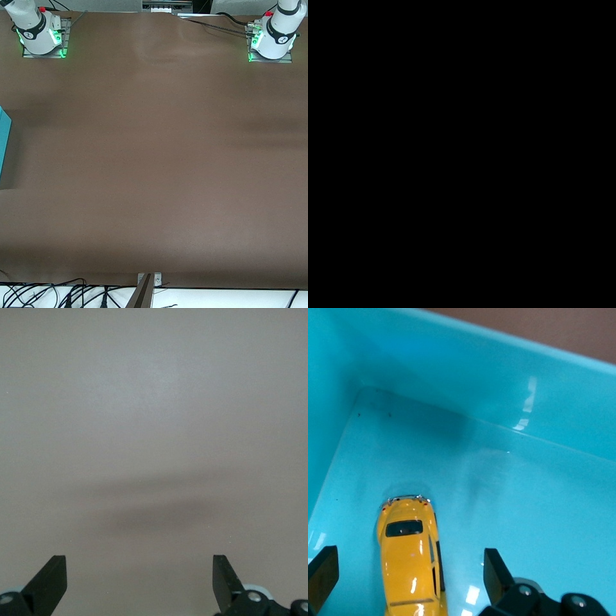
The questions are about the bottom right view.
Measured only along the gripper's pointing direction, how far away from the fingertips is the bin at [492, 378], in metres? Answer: 0.013
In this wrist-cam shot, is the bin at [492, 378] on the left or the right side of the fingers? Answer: right
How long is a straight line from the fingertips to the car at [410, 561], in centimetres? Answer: 0.7
